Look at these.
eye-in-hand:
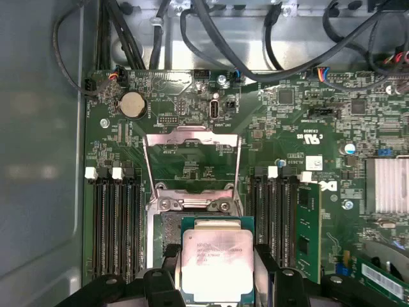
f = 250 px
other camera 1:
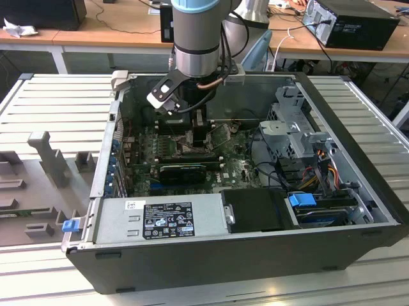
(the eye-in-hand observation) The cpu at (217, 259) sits 15.2 cm from the camera.
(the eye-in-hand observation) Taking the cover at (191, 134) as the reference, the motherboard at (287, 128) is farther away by 4.8 cm.
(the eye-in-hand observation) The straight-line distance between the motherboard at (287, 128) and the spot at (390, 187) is 8.8 cm.
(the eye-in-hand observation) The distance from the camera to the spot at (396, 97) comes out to 20.1 cm.
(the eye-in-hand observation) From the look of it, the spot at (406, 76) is 19.9 cm from the camera.
